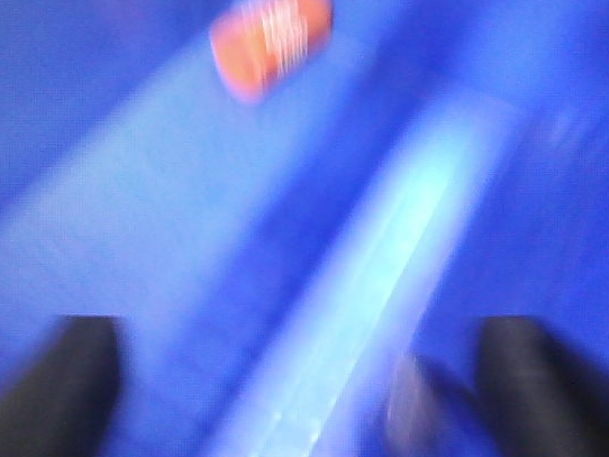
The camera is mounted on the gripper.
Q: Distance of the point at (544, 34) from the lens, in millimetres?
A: 342 mm
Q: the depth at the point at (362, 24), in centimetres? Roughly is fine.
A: 36 cm
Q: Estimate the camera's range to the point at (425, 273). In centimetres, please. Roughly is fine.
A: 34 cm
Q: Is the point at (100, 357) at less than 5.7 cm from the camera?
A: no
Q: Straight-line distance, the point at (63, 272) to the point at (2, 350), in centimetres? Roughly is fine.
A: 5 cm
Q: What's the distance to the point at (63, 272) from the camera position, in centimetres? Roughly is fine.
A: 33 cm
